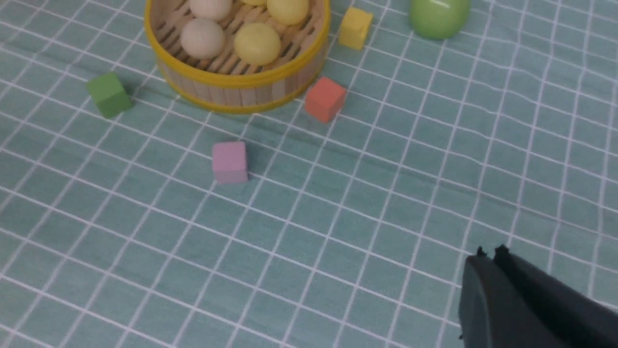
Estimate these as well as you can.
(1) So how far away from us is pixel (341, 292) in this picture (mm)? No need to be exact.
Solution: 448
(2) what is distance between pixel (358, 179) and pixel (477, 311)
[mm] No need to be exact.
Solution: 417
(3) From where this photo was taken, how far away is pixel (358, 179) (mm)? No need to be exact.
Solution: 509
